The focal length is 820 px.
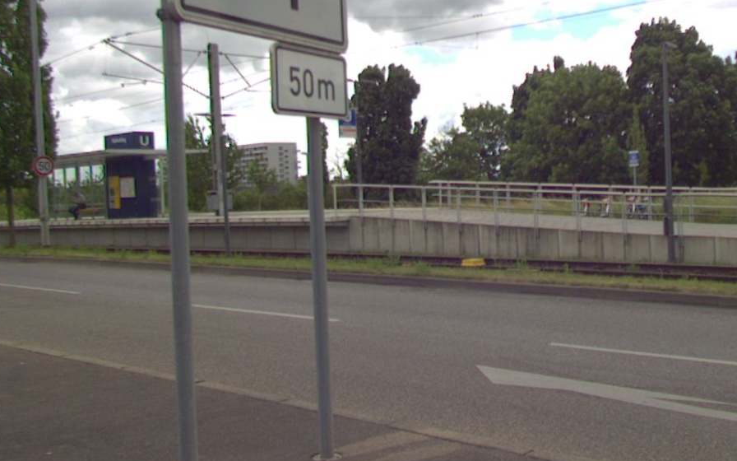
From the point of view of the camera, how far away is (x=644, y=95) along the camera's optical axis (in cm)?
4276

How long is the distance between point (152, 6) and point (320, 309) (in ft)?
26.5

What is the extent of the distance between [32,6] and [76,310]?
15624 millimetres

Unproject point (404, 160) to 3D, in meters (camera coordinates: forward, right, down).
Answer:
(57.08, 2.58, -4.69)

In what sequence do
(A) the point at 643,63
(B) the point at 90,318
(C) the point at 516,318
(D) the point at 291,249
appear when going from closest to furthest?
(C) the point at 516,318
(B) the point at 90,318
(D) the point at 291,249
(A) the point at 643,63

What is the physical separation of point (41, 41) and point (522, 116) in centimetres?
2967

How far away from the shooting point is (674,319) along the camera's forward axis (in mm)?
9240

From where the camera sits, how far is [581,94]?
4248cm

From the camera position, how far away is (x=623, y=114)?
147 feet

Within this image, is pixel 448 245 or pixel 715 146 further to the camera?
pixel 715 146

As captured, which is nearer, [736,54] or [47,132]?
[47,132]

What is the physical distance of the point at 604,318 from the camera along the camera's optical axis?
9427 millimetres

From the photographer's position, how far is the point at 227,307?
1196 cm

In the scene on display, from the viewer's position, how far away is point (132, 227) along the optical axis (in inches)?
1241

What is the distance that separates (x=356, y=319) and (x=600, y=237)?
32.9ft

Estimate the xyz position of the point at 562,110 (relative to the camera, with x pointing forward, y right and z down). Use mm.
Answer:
(43947, 10686, -6384)

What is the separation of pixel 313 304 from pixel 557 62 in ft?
136

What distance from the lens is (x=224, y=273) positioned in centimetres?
1719

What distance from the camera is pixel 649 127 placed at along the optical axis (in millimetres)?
41634

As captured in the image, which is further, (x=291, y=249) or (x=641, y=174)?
(x=641, y=174)

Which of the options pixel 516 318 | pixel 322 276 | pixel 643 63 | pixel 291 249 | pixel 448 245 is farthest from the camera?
pixel 643 63

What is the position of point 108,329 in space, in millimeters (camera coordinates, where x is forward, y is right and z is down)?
(10350, -3081, 1140)

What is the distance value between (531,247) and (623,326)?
1120cm
